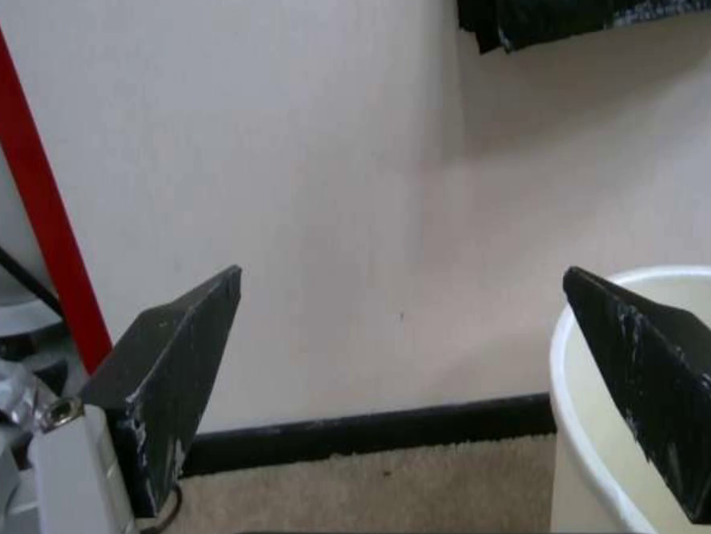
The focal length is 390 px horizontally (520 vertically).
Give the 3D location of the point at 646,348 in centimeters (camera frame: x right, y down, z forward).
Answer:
(6.6, 1.4, 8.6)

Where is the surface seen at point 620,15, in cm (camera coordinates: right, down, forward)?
(20.3, -14.4, 29.1)

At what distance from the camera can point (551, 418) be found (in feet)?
1.743

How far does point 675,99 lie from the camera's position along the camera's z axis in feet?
1.271

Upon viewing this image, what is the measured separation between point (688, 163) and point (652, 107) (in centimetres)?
7.3

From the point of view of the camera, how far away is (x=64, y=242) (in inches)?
22.96

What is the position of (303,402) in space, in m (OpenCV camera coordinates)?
(-0.070, 0.136, 0.528)

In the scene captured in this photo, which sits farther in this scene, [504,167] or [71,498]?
[504,167]

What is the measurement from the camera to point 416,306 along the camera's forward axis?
0.475 metres

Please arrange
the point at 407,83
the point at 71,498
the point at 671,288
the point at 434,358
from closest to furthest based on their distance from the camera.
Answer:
the point at 71,498
the point at 671,288
the point at 407,83
the point at 434,358

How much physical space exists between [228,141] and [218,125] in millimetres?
14

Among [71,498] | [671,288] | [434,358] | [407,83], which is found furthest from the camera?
[434,358]

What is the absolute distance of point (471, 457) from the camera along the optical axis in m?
0.529

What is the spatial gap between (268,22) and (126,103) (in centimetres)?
15.6

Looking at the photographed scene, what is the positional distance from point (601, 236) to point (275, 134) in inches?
14.78

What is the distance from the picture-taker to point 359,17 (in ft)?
1.188

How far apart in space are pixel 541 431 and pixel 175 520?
19.66 inches

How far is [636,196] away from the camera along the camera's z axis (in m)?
0.425

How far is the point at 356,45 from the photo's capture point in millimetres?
371

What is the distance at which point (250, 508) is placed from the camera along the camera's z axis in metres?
0.507

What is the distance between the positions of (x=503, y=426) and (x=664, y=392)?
1.638ft

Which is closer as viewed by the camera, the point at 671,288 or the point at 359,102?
the point at 671,288
